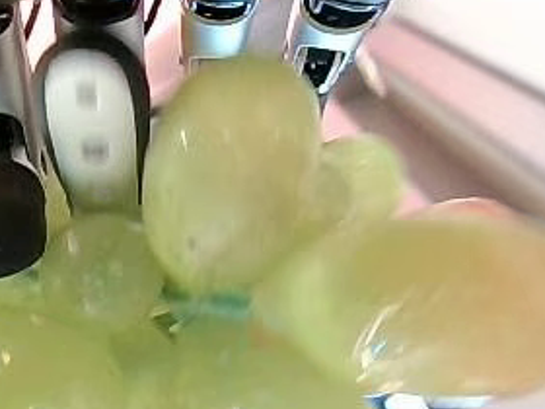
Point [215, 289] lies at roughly 104 mm from the camera.
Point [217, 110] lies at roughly 106 mm from the camera.
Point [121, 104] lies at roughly 106 mm from the camera.
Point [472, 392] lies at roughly 95 mm from the camera.
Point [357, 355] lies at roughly 93 mm from the camera.
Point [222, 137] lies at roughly 103 mm from the camera.
